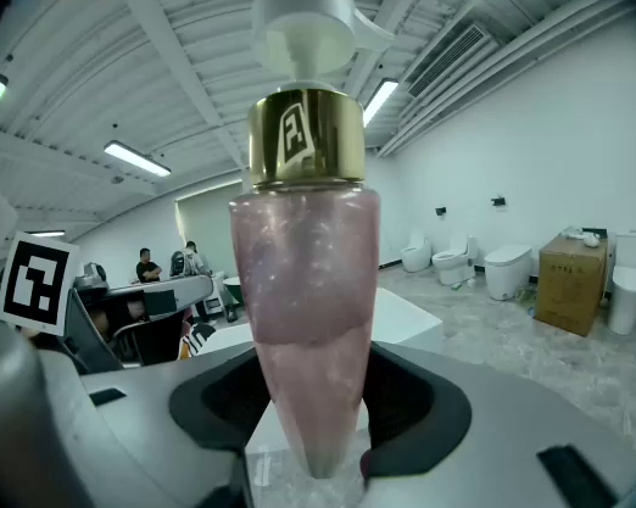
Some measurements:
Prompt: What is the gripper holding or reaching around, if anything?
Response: A pink bottle with a gold collar

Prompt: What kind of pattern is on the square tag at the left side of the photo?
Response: A blocky black-and-white marker pattern

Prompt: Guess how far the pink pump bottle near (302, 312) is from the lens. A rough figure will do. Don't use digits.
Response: Seven centimetres

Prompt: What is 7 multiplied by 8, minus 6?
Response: Seven times eight is 56, and taking away 6 leaves 50.

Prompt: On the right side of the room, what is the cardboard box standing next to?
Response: The cardboard box is standing on the floor next to white toilets.

